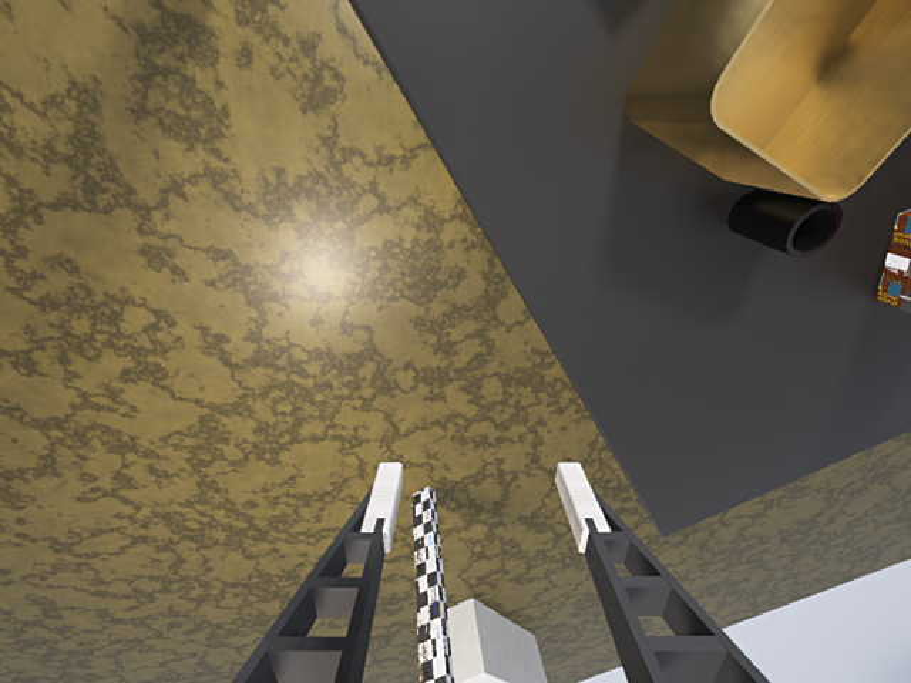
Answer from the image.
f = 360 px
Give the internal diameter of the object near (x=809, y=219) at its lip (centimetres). 2.5
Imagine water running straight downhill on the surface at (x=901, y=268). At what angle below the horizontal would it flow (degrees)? 90
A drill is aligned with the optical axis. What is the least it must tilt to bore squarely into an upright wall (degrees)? 56
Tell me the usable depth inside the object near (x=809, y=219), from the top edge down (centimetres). 4.2
